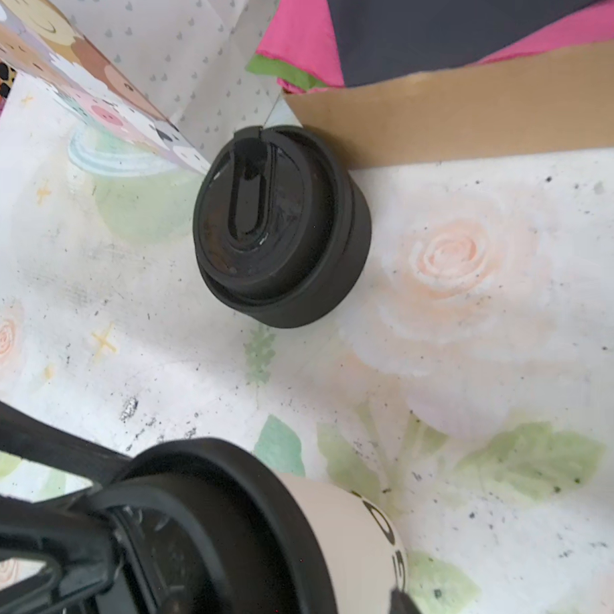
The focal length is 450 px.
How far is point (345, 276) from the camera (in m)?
0.222
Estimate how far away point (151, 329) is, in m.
0.302
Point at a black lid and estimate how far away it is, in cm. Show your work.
Location: (280, 213)
Endpoints: (201, 187), (363, 263)
Span in the image = √((363 - 201)² + (263 - 187)²) = 179 px
Physical span ≈ 8.9 cm
Depth = focal length × physical span / span in the image = 450 × 8.9 / 179 = 22.4 cm
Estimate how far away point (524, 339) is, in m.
0.188
